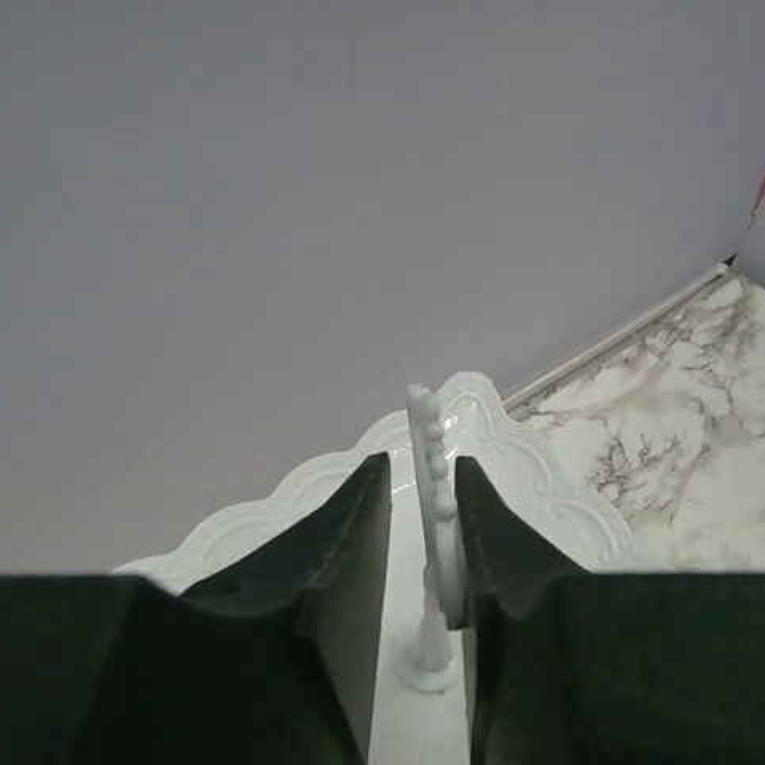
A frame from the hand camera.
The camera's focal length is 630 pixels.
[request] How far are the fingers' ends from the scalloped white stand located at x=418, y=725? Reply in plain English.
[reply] The distance from the fingertips to the scalloped white stand located at x=418, y=725 is 7.9 centimetres.
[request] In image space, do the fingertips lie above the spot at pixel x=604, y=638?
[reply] Yes.
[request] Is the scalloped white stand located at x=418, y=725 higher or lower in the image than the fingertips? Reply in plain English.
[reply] In the image, the scalloped white stand located at x=418, y=725 appears lower than the fingertips.
